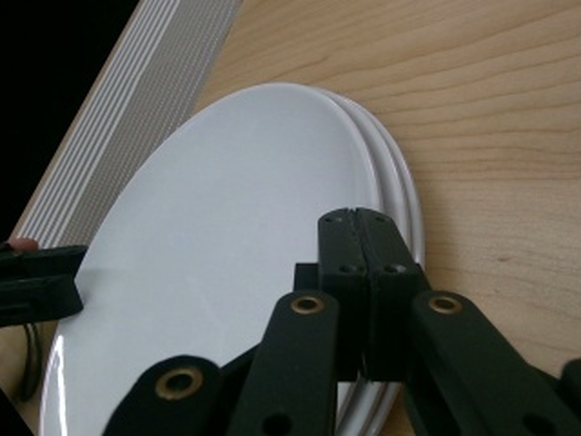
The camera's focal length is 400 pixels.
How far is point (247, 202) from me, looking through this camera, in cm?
About 19.5 cm from the camera.
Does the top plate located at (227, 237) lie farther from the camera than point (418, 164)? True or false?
True.
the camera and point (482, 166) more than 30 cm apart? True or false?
False.
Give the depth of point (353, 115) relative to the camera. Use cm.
That's 15.6 cm.
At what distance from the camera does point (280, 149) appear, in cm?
The depth is 18.5 cm.
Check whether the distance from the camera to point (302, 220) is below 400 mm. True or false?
True.
